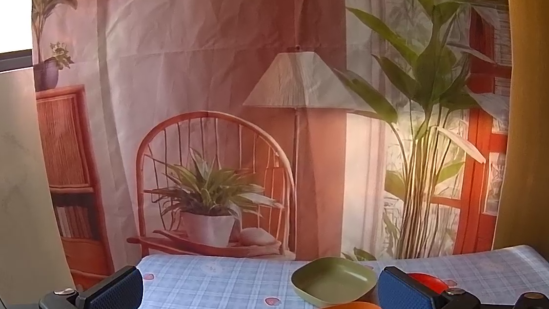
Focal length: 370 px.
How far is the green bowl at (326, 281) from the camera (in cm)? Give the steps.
True size ≈ 15.7 cm
Edges: (293, 287), (375, 272)
Apparent size = √((375 - 293)² + (287 - 272)²) = 83 px
Distance from the camera = focal length · true size / apparent size = 370 · 15.7 / 83 = 70.0 cm
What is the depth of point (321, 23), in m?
0.71
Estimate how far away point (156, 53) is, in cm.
79.2
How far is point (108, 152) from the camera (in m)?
0.90
